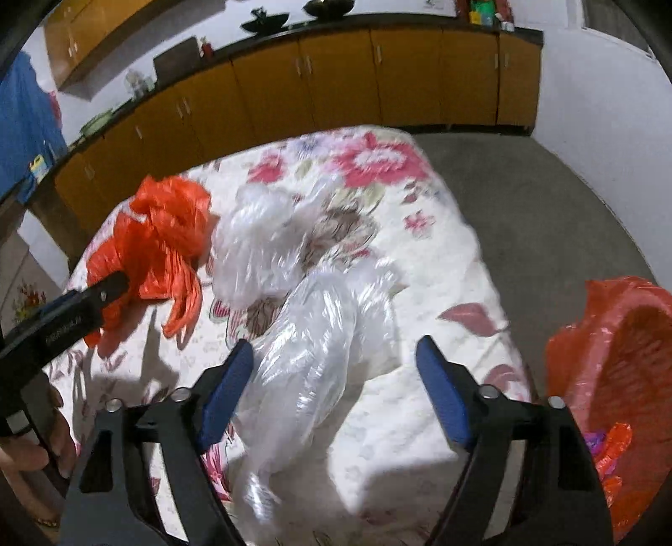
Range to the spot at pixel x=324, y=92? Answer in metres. Around 1.173 metres.
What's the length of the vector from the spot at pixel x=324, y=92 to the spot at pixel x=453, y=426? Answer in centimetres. Around 152.3 centimetres.
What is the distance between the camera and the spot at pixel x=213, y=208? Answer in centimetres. Around 25.1 centimetres.
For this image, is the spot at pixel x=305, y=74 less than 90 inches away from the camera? Yes.
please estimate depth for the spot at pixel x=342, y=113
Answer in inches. Around 50.4 inches.
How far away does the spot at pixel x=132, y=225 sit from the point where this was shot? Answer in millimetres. Around 158 millimetres.
